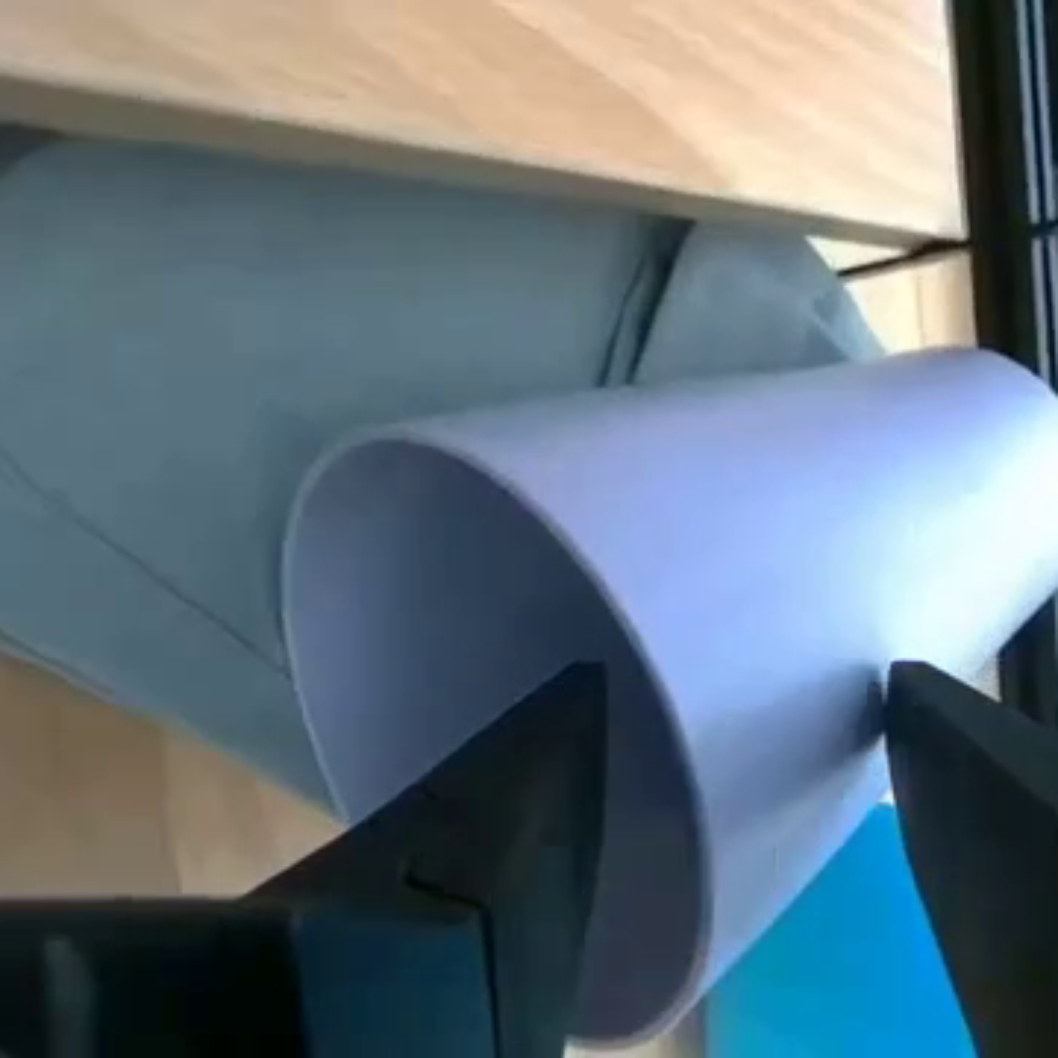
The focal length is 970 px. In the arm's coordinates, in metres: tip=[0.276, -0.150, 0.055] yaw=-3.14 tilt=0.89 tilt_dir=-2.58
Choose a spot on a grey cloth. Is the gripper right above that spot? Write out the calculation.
Grey cloth: pixel (95, 592)
Going straight down, the gripper lands at: (765, 700)
Error right in the image ≈ -0.051 m
Error up in the image ≈ 0.012 m
Image right, in the arm's axes = (cos(yaw), sin(yaw)) = (cos(-3.14), sin(-3.14)) = (-1.000, -0.002)
Image up, in the arm's axes = (-sin(yaw), cos(yaw)) = (0.002, -1.000)
Move = error right × image right + error up × image up = -0.051 × (-1.000, -0.002) + 0.012 × (0.002, -1.000) = (0.051, -0.012) m
Goal = tip + move = (0.276, -0.150) + (0.051, -0.012) = (0.327, -0.162) m
Distance to move = √(0.051² + (-0.012)²) = 0.052 m
Lined up (within 0.02 m)? 0.052 ≥ 0.02, so no
